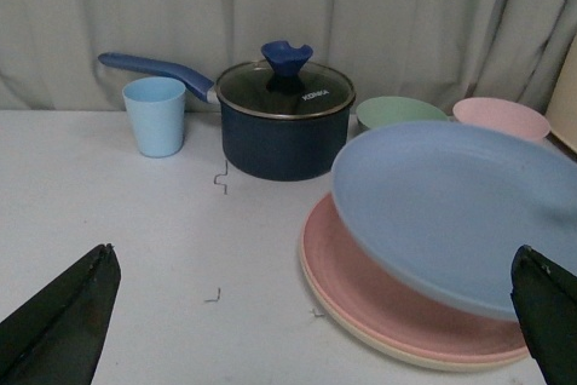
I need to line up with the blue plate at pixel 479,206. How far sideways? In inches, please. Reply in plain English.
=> The lateral move that lines the hand up with the blue plate at pixel 479,206 is 7.1in to the right.
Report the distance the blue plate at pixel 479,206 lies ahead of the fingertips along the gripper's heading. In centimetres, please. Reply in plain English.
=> The fingertips would come level with the blue plate at pixel 479,206 after a forward move of 25.6cm.
